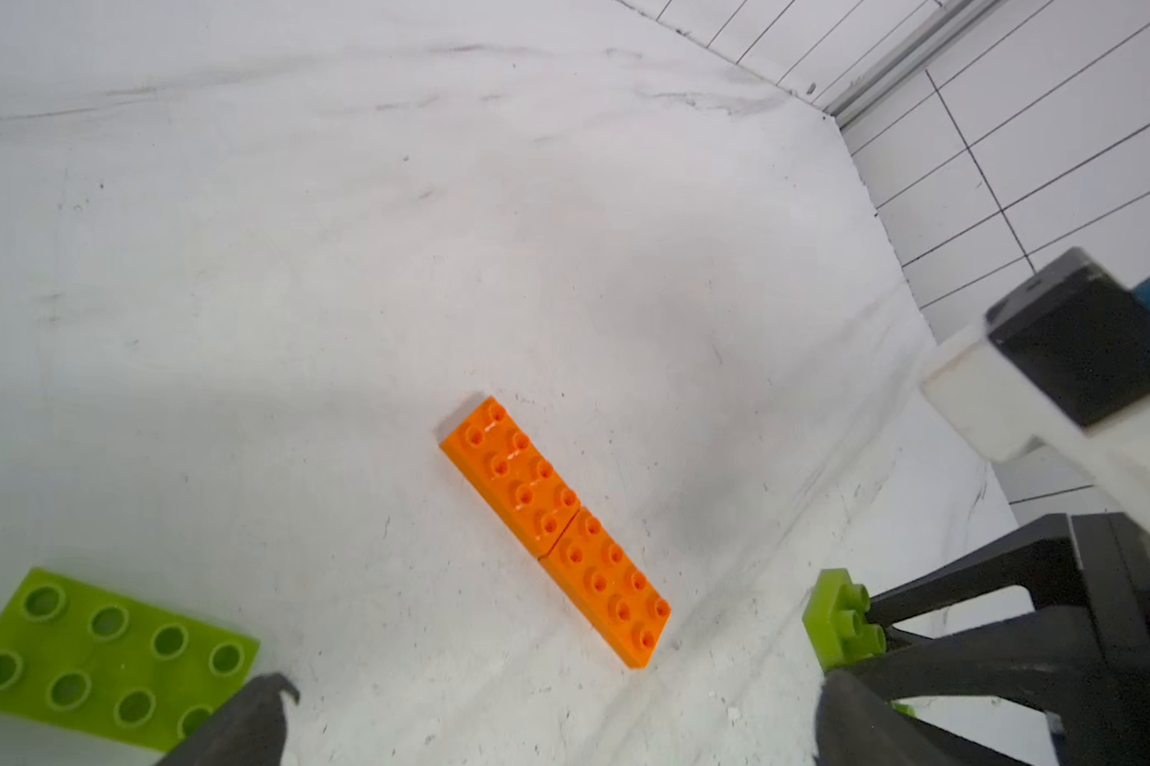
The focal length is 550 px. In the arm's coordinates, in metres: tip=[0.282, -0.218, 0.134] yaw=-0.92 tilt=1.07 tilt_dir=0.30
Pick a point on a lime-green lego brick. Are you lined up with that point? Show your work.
Lime-green lego brick: pixel (65, 629)
Going straight down, the gripper lands at: (328, 697)
Offset right in the picture ≈ -0.075 m
Offset up in the picture ≈ 0.014 m
Picture right, in the arm's axes = (cos(yaw), sin(yaw)) = (cos(-0.92), sin(-0.92)) = (0.606, -0.796)
Picture up, in the arm's axes = (-sin(yaw), cos(yaw)) = (0.796, 0.606)
Move = offset right · picture right + offset up · picture up = -0.075 · (0.606, -0.796) + 0.014 · (0.796, 0.606) = (-0.034, 0.068) m
New position = tip + move = (0.282, -0.218) + (-0.034, 0.068) = (0.248, -0.150) m
Distance to move = √((-0.034)² + 0.068²) = 0.076 m
Lined up (within 0.02 m)? 0.076 ≥ 0.02, so no
